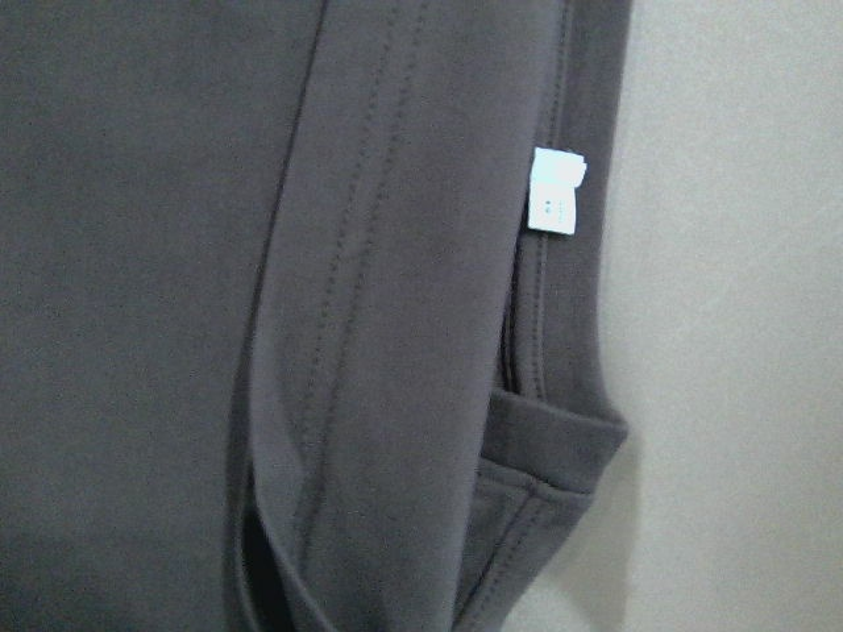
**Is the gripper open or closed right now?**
I can't tell, because no part of the gripper is clearly visible in the photo.

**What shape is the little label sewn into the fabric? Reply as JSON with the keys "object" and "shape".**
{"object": "label", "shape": "roughly rectangular"}

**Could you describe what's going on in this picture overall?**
A dark grey piece of clothing lies folded on a pale, plain surface, filling most of the view. Lines of stitching run along its fabric, and a small white label sticks out near a band along one edge.

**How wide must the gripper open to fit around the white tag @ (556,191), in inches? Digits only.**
0.4

